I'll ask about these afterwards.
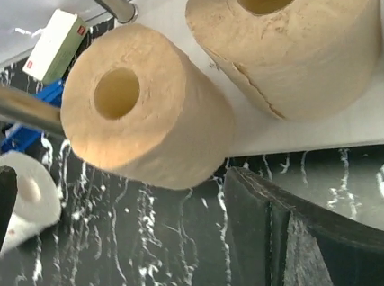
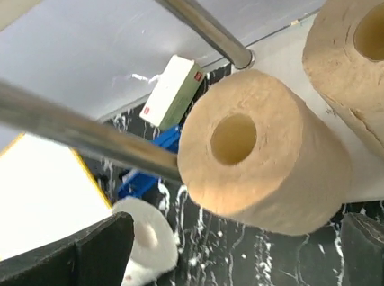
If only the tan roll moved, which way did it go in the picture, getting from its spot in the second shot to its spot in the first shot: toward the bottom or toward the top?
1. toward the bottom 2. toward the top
2
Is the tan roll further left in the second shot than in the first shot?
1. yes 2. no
2
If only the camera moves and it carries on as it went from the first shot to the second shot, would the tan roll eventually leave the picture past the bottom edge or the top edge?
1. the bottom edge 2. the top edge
1
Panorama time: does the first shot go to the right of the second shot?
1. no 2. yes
2
